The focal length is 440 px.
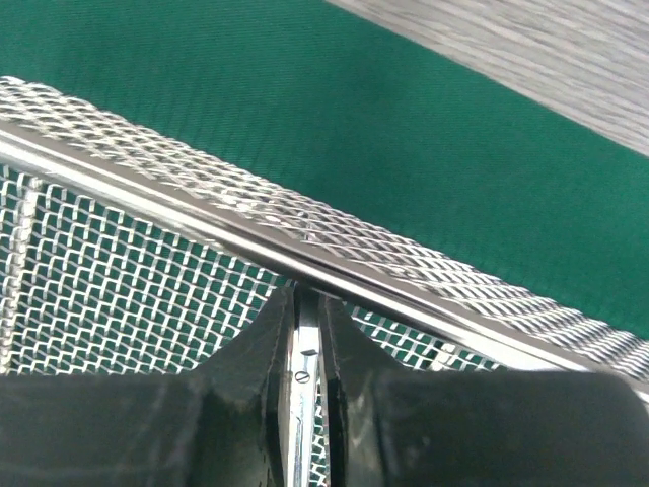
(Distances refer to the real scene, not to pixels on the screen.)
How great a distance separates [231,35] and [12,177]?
0.288 ft

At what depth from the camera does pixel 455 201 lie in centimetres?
14.2

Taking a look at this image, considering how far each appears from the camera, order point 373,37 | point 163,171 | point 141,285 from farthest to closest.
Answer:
point 141,285, point 373,37, point 163,171

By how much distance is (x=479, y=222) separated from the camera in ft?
0.472

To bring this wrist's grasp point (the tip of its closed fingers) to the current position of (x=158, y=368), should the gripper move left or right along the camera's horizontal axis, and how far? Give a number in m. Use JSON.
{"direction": "left", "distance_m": 0.058}

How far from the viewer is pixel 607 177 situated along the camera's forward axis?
13.7 cm

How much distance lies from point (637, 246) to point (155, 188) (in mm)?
149

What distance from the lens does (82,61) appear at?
13.2cm

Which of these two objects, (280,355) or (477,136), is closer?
(280,355)

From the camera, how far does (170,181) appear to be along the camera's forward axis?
8.7cm

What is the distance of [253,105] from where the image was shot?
135 mm

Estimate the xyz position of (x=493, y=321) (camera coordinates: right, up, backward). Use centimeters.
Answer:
(3.2, -1.5, -8.3)

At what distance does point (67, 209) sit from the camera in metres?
0.147

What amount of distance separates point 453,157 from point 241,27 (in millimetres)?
74

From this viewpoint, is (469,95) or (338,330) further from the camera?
(469,95)

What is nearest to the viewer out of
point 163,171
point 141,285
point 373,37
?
point 163,171

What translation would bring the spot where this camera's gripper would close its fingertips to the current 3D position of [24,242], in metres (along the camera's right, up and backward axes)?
(-0.100, 0.020, -0.002)

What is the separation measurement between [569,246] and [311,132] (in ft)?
0.302

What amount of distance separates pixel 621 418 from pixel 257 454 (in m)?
0.045

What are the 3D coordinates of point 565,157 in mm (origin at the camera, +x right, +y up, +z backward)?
(74, 26, -136)

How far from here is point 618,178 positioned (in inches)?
5.39

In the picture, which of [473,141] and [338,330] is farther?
[473,141]

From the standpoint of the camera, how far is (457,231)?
0.145 metres

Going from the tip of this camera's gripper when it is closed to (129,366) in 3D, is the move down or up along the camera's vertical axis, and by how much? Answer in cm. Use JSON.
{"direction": "down", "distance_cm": 2.8}

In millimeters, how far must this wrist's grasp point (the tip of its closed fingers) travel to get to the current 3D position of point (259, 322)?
40

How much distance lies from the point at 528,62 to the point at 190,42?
0.099 meters

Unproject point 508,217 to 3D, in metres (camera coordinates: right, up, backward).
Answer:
(0.059, 0.008, -0.143)
